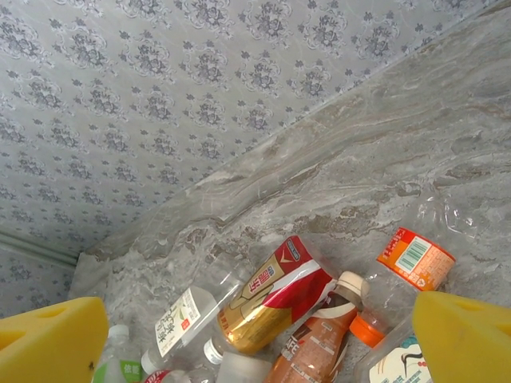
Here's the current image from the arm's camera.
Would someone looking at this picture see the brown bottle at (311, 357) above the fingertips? No
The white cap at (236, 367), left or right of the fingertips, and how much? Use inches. Left by 0.9in
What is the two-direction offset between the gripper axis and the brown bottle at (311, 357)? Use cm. Right by 5.1cm, then down by 19.3cm
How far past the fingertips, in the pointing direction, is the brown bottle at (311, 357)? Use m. About 0.127m
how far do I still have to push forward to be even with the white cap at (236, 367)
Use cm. About 15.4cm
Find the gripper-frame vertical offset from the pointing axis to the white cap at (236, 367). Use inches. Down by 9.6in
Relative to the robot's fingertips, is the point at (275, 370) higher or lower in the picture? Lower
